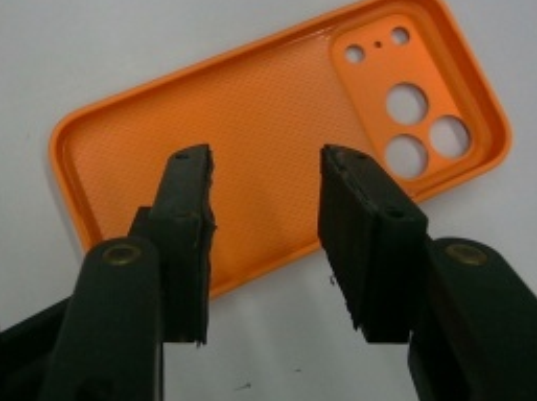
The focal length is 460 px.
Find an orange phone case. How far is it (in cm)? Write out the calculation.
Pixel: (287, 97)
Opposite edges: (78, 229), (479, 73)
Size in pixels = √((479 − 78)² + (229 − 73)²) = 430 px
Physical size ≈ 15.7 cm
Distance = focal length × physical size ÷ size in pixels = 460 × 15.7 ÷ 430 = 16.8 cm
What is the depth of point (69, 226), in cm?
15.9
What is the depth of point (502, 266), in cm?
6.7
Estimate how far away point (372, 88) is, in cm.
17.6
